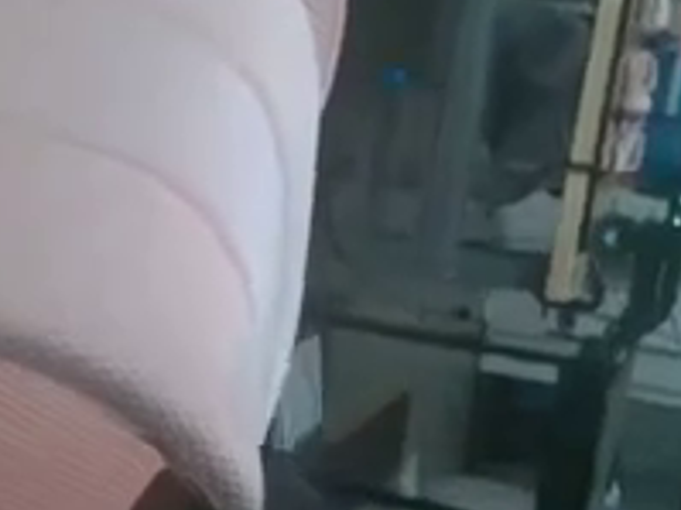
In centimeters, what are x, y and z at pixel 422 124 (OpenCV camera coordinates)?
(19.1, -32.9, 299.5)

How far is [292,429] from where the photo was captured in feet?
10.651

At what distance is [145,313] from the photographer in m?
0.100

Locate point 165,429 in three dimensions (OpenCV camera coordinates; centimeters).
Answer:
(-1.5, 1.5, 9.3)

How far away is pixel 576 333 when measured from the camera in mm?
3244

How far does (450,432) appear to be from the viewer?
13.436 feet

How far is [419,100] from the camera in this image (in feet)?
9.509

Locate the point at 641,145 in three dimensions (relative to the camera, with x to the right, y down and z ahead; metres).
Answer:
(0.746, -0.273, 3.115)

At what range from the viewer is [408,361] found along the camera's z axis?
12.977 feet

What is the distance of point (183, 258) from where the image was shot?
0.357ft

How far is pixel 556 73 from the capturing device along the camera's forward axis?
3076 mm

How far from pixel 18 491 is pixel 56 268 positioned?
0.227 feet

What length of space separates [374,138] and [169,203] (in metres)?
3.014

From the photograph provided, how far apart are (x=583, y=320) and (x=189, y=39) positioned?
10.398 feet

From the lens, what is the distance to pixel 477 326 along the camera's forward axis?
3.369m

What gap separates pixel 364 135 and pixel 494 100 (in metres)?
0.341
